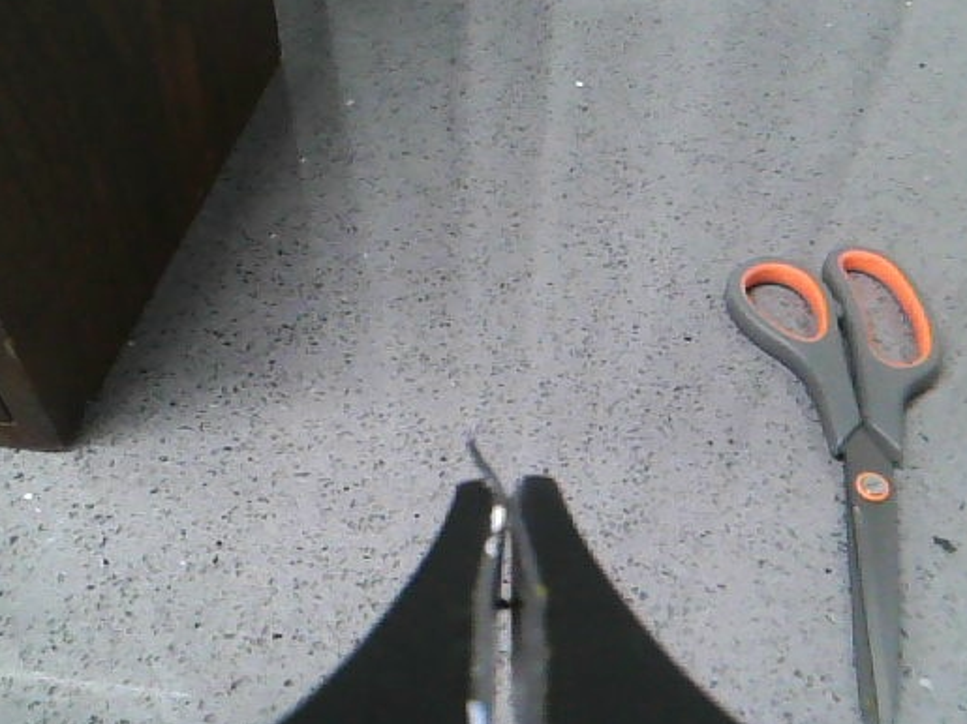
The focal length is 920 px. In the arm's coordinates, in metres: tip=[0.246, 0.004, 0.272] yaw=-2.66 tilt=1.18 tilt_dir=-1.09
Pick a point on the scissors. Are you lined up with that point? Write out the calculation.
Scissors: at (859, 389)
Spot straight below the gripper: below the picture
Error right in the picture ≈ 0.123 m
Error up in the picture ≈ 0.152 m
Picture right, in the arm's axes = (cos(yaw), sin(yaw)) = (cos(-2.66), sin(-2.66)) = (-0.886, -0.463)
Picture up, in the arm's axes = (-sin(yaw), cos(yaw)) = (0.463, -0.886)
Move = error right · picture right + error up · picture up = 0.123 · (-0.886, -0.463) + 0.152 · (0.463, -0.886) = (-0.039, -0.192) m
New position = tip + move = (0.246, 0.004) + (-0.039, -0.192) = (0.207, -0.188) m
Distance to move = √((-0.039)² + (-0.192)²) = 0.196 m
Lined up (within 0.02 m)? 0.196 ≥ 0.02, so no
